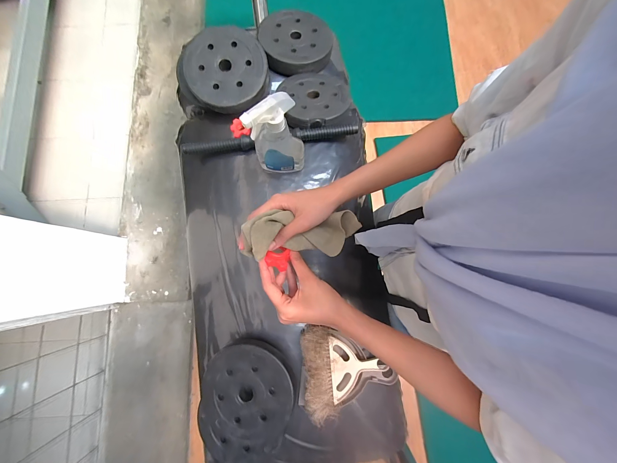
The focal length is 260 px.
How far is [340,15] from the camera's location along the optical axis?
1351 millimetres

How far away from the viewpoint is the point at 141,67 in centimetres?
125.3

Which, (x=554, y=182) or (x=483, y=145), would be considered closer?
(x=554, y=182)

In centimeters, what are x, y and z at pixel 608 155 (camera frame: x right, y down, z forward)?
(13.8, -3.5, 12.0)

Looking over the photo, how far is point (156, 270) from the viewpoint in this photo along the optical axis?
113.6 cm

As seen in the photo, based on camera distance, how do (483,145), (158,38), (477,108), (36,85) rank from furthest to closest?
(36,85)
(158,38)
(477,108)
(483,145)

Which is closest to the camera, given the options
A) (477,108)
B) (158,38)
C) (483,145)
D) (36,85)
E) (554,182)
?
(554,182)

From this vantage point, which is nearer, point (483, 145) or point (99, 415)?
point (483, 145)

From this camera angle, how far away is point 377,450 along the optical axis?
0.584m

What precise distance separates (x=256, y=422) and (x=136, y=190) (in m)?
1.129

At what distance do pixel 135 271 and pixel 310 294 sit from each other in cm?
113.0

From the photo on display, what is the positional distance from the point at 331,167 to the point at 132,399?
126.3cm

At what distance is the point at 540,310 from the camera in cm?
14.1

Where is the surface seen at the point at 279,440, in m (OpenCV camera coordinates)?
(-0.056, 0.403, 0.502)

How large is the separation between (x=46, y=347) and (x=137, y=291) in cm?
87.8

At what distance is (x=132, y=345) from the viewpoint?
1.121 meters

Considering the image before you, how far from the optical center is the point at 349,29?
1.409 metres

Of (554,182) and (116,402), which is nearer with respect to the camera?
(554,182)

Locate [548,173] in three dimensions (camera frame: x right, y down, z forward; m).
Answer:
(0.131, -0.032, 0.142)

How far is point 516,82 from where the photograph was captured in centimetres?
22.6

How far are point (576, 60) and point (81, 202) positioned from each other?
1937 mm

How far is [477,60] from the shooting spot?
1.493 m

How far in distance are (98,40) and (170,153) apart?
1105 mm
